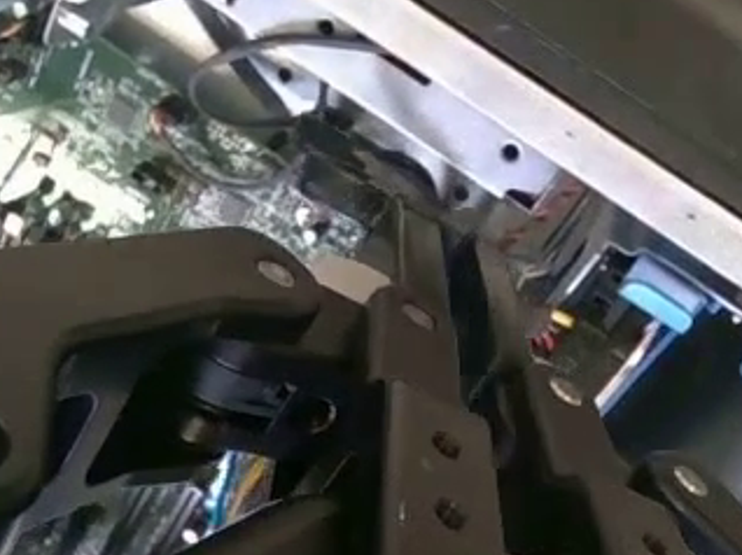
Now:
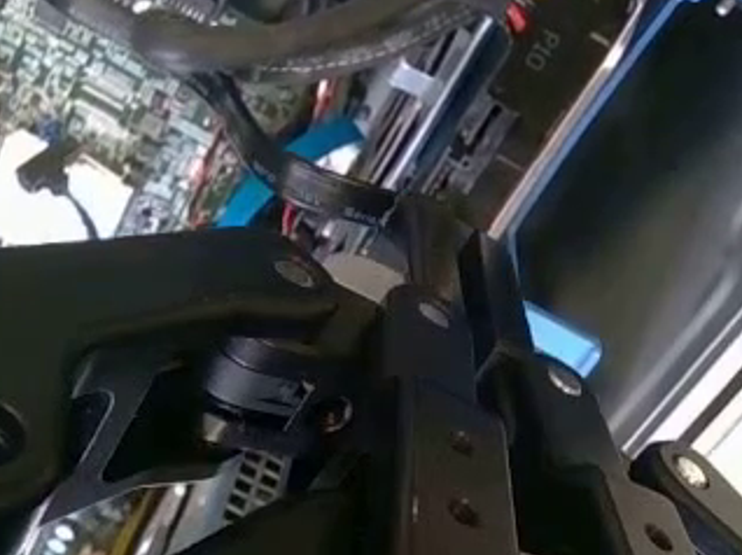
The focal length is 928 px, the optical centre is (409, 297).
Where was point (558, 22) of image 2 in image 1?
[576, 352]
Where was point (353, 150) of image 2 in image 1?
hidden
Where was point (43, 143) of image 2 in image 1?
hidden
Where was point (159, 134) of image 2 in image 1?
hidden
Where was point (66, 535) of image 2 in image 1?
out of view
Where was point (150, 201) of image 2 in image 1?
hidden
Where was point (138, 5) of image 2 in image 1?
[301, 214]
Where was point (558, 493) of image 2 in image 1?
on the gripper
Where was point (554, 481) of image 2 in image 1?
on the gripper
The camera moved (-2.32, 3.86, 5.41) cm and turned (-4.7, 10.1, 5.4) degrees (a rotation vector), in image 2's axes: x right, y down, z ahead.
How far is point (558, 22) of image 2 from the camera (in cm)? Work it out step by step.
Same point in image 1: (576, 352)
Lens distortion: small
Corrected for the turn = (576, 352) rotated by (4.7, -10.1, -5.4) degrees = (411, 267)
Parallax in y = 267 - 22 = 245 px
Pixels from centre = 267 - 297 = -30 px
Depth = (focal length × move down - pixels from centre × move ahead) / parallax = (928 × 3.86 - (-30) × 5.41) / 245 = (3582.08 - (-162.3)) / 245 = 3744.38 / 245 = 15.3 cm
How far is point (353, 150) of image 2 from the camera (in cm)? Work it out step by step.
Same point in image 1: hidden, so can't triangulate
Estimated depth ≈ 23.1 cm
